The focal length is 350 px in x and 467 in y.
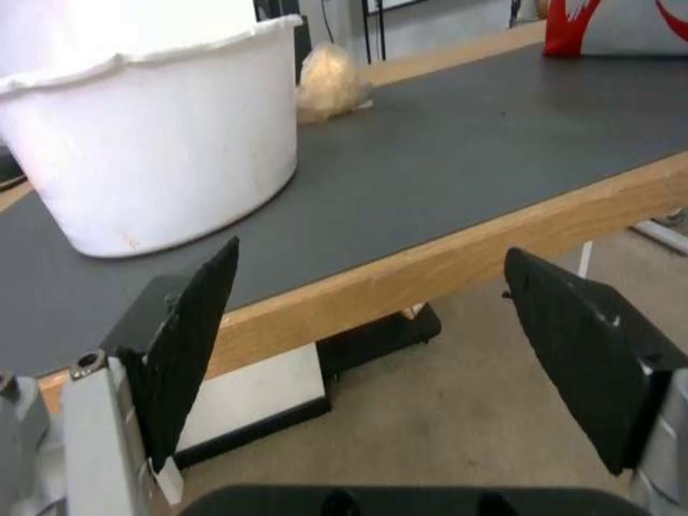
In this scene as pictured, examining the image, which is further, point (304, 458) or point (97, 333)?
point (304, 458)

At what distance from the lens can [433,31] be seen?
3.312 metres

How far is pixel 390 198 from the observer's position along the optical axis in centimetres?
25.1

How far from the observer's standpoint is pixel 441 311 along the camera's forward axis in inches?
55.82

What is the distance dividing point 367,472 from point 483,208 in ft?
3.040

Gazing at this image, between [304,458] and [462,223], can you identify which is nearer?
[462,223]

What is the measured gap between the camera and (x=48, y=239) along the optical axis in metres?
0.291

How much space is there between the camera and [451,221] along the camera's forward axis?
21.6cm

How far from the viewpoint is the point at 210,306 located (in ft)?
0.345

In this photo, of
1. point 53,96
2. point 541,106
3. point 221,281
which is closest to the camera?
point 221,281

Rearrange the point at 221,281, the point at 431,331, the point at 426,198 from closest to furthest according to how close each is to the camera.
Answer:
1. the point at 221,281
2. the point at 426,198
3. the point at 431,331

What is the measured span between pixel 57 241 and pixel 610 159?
425 mm

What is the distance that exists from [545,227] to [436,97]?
26.3cm

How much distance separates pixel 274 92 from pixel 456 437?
100.3 cm

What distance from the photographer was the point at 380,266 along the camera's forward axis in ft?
0.646

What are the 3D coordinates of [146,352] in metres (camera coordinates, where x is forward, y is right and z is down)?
(0.076, -0.044, 0.015)

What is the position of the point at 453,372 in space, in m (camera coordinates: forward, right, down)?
(1.207, 0.373, 0.288)

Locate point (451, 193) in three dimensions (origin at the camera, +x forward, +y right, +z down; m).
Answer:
(0.242, 0.073, -0.035)

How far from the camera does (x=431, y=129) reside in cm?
34.9

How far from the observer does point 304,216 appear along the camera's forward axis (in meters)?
0.250

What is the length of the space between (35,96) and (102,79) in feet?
0.122

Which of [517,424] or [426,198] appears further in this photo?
[517,424]

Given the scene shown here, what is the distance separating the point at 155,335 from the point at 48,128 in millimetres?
176
